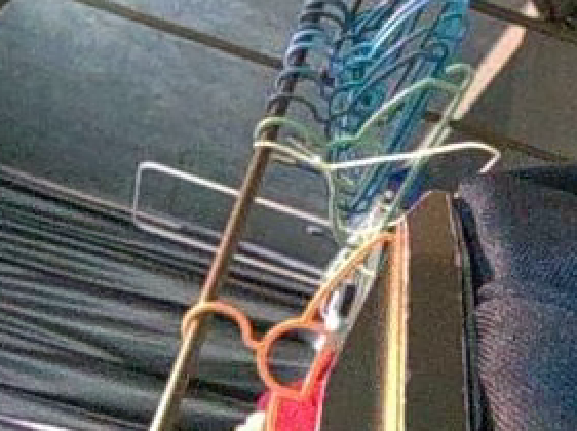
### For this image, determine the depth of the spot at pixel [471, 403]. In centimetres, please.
Its depth is about 7.0 cm.

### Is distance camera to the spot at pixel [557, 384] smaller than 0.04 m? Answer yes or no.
No

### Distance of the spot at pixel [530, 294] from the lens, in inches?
3.1 in or so.

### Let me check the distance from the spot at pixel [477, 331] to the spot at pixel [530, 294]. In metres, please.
About 0.006 m apart.

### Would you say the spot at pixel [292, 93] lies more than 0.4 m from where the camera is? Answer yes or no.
Yes

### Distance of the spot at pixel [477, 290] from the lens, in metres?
Estimated at 0.085 m.

